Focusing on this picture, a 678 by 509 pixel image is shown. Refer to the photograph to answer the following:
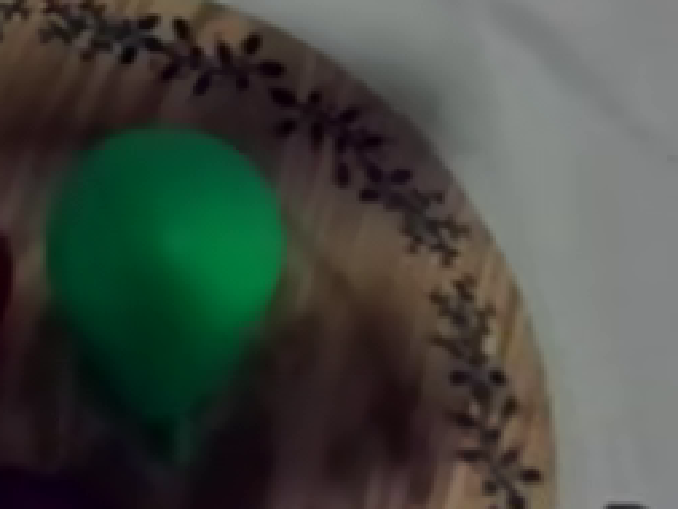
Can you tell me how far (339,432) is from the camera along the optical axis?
30.9 centimetres

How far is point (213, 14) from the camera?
1.032 ft

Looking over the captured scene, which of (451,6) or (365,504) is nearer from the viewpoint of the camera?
(365,504)

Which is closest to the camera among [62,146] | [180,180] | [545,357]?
[180,180]

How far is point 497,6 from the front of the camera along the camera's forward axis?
34.5cm

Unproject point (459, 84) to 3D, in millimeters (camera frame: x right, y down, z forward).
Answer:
(39, -56, 337)

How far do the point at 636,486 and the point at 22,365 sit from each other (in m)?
0.201

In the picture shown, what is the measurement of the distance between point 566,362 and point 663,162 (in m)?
0.081

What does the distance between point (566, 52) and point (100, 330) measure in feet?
0.617

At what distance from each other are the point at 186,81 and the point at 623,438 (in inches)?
7.17

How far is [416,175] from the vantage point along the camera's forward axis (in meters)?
0.322

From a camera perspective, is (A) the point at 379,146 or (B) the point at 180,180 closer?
(B) the point at 180,180

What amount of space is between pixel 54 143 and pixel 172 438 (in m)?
0.094

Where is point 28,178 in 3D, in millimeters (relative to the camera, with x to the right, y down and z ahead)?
(-91, -23, 297)

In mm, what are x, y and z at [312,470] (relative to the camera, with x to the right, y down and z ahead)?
(-8, 64, 306)

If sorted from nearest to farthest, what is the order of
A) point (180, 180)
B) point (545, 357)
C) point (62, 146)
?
point (180, 180) → point (62, 146) → point (545, 357)

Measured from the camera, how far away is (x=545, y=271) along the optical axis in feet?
1.101

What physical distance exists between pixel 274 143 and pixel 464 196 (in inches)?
2.41

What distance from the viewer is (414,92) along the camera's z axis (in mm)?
333

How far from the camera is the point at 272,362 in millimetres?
309

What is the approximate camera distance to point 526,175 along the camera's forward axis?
1.112ft

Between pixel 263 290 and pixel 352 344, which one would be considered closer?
pixel 263 290

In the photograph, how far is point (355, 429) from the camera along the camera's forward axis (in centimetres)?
31.0
